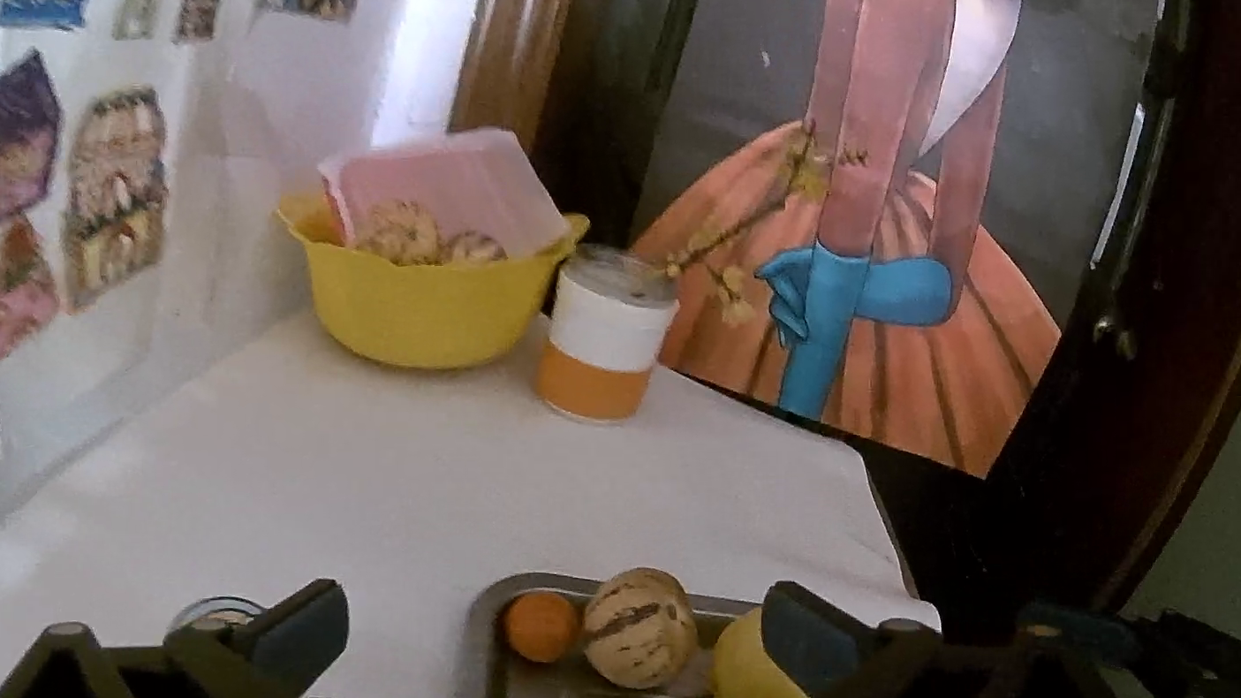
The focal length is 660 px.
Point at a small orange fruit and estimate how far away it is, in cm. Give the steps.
Pixel: (541, 622)
Opposite edges: (504, 627), (579, 627)
Size in the image = 579 - 504 = 75 px
Real size ~ 3.0 cm
Depth = focal length * real size / size in the image = 660 * 3.0 / 75 = 26.4 cm
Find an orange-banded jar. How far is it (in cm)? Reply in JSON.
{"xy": [616, 307], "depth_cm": 40.9}
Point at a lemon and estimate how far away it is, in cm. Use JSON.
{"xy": [758, 697], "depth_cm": 23.1}
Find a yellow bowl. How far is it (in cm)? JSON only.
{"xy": [458, 314], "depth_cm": 40.5}
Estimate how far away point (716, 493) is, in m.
0.42
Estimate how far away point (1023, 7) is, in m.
0.51
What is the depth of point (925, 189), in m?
0.65
